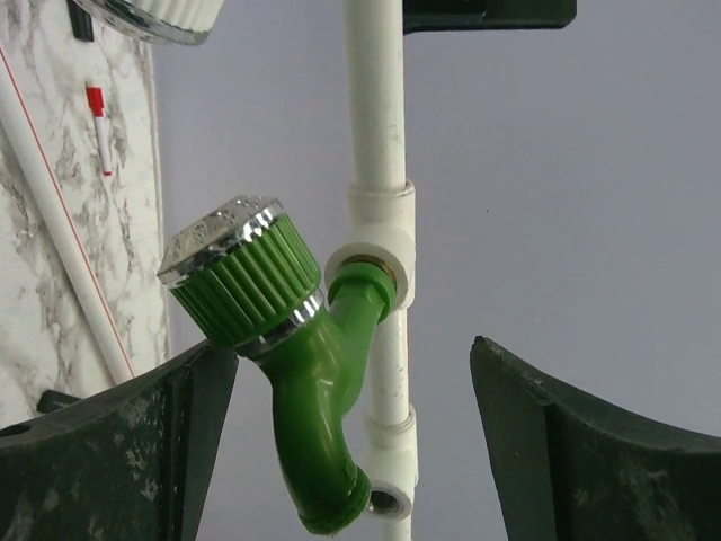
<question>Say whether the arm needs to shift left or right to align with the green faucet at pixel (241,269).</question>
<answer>Left.</answer>
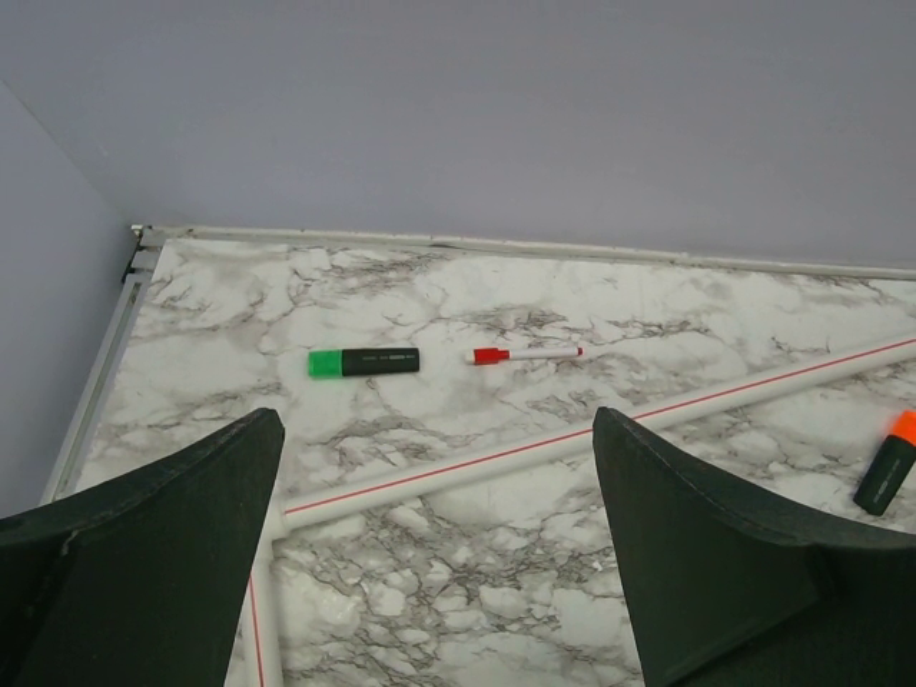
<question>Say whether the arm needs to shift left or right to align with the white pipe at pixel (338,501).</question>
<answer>Left.</answer>
